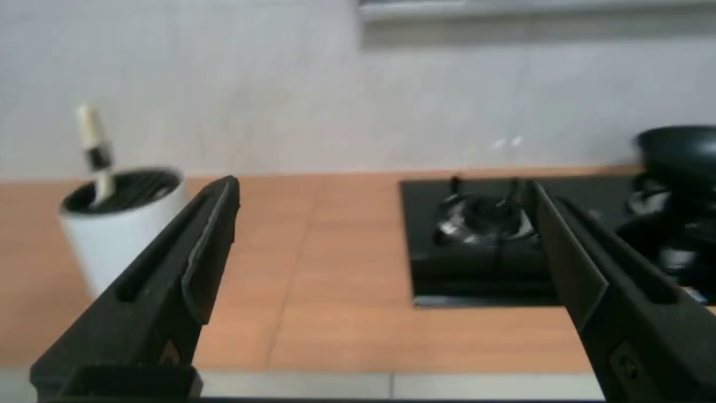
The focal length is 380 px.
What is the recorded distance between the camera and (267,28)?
832 millimetres

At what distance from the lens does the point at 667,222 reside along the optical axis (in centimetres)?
69.2

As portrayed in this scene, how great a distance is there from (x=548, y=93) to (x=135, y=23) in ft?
3.152

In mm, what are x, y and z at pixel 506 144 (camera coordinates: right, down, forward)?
(374, -145, 962)

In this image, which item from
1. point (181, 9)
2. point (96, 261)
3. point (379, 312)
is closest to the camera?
point (96, 261)

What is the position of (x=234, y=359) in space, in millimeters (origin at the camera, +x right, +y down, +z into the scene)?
(-160, 204, 489)

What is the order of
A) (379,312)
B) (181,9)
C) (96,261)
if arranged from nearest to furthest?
(96,261)
(379,312)
(181,9)

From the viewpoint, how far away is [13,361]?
49.6 centimetres

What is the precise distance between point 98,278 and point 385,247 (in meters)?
0.430

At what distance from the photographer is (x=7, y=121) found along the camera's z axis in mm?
966

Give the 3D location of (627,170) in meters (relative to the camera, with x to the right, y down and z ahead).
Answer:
(0.663, -0.076, 0.933)

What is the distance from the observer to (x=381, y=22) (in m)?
0.820

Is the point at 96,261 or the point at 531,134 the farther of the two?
the point at 531,134

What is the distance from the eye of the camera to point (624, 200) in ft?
2.627

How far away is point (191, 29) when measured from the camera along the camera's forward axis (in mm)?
839

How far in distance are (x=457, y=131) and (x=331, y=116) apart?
315 mm

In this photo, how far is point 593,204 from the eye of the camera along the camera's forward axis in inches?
31.12

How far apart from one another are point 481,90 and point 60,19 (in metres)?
0.971

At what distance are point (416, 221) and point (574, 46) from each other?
0.538 m

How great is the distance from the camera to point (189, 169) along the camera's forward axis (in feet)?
3.303

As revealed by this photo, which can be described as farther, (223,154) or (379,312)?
(223,154)

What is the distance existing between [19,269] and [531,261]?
0.898m

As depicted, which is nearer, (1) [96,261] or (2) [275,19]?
(1) [96,261]
